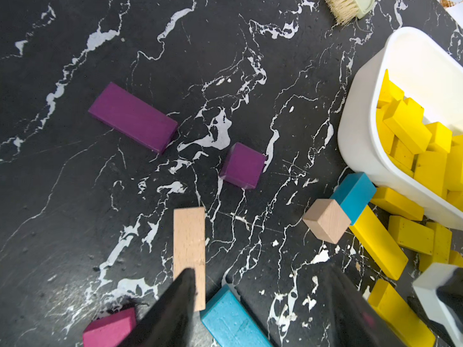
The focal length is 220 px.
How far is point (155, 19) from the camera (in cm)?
20.5
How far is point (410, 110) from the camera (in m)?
0.262
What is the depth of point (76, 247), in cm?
16.0
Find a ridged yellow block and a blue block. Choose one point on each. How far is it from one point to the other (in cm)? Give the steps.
Ridged yellow block: at (387, 198), depth ≈ 23.3 cm
Blue block: at (355, 192), depth ≈ 22.3 cm
Difference across the image ≈ 4.0 cm
Depth difference = 23.3 − 22.3 = 1.0 cm
Distance = √(difference across the image² + depth difference²) = √(4.0² + 1.0²) = 4.1 cm
